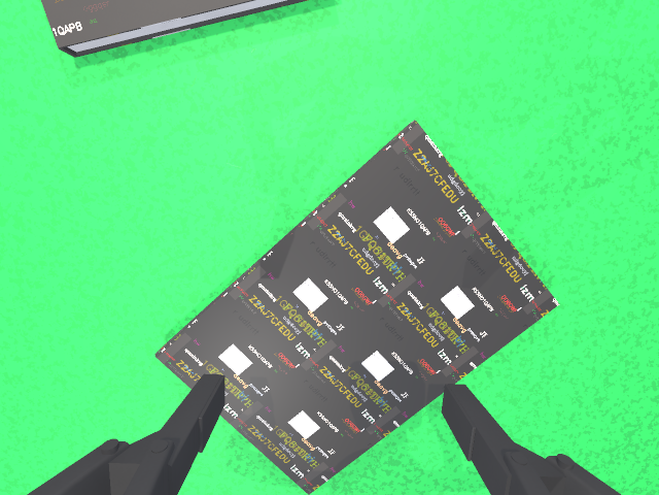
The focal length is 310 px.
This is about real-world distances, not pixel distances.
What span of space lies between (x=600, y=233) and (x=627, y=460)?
182mm

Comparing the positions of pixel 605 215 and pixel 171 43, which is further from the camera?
pixel 605 215

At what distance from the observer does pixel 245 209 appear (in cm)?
19.5

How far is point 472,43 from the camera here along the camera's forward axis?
0.179 metres

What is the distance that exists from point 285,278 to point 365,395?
9.5cm

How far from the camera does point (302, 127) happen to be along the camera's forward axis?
0.611ft

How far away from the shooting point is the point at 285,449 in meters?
0.213

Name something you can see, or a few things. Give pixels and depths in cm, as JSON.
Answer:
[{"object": "book", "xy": [361, 312], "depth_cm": 19.5}]

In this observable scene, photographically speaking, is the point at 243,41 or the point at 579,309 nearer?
the point at 243,41

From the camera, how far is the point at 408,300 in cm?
19.4

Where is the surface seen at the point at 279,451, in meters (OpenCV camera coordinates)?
(-0.034, 0.140, 0.214)

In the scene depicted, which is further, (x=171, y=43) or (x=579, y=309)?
(x=579, y=309)

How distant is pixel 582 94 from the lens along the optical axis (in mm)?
185

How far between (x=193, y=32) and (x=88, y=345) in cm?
21.0

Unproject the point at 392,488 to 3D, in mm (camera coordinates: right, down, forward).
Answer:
(49, 184, 238)

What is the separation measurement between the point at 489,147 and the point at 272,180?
5.31 inches

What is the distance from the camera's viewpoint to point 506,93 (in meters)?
0.184

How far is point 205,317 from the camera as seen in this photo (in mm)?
194
